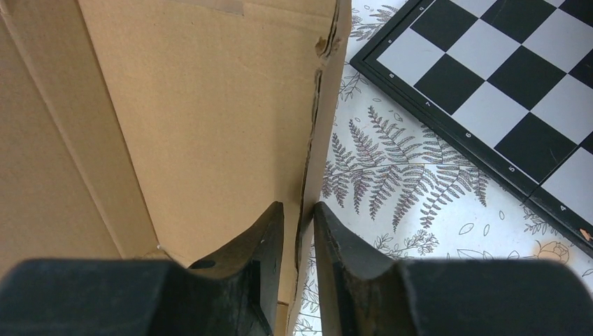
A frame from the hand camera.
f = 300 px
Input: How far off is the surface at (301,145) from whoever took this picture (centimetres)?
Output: Somewhere near 14.0 centimetres.
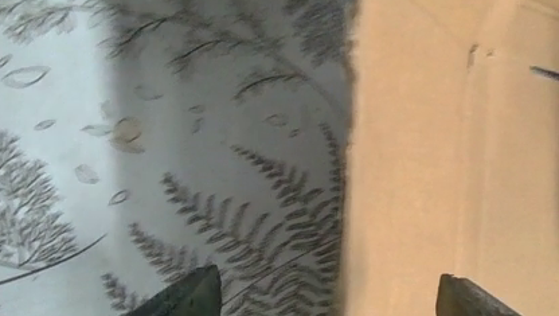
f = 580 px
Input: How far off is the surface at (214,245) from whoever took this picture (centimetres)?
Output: Somewhere near 20.6 centimetres.
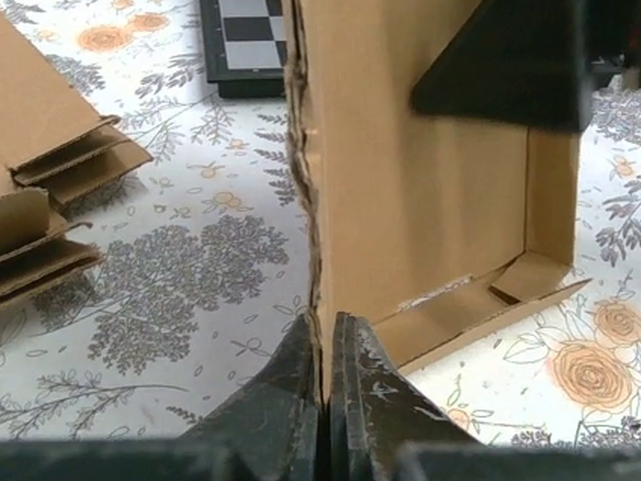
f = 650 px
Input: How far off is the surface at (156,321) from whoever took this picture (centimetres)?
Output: Somewhere near 32.0 centimetres.
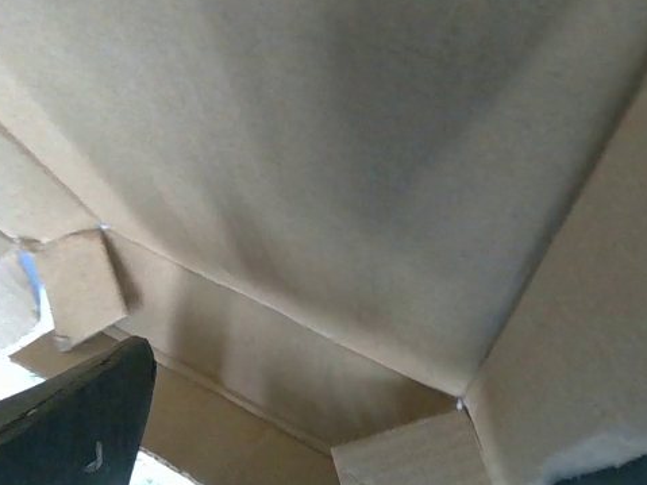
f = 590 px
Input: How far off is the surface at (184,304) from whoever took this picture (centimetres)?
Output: Somewhere near 19.0 centimetres.
